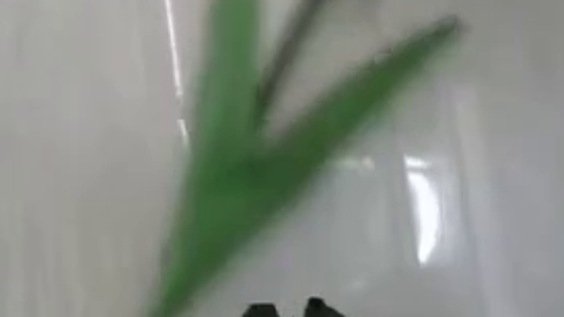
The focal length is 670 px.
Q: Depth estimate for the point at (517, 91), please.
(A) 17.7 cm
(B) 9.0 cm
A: (A)
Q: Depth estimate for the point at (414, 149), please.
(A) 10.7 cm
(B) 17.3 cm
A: (B)
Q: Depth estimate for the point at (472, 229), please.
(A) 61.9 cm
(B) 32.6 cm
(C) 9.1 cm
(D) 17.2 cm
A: (D)
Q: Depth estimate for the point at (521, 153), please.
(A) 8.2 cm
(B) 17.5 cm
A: (B)
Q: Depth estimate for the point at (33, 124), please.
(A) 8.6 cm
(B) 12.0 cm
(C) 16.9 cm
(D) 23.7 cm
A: (C)
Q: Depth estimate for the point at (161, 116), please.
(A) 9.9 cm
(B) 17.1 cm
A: (B)
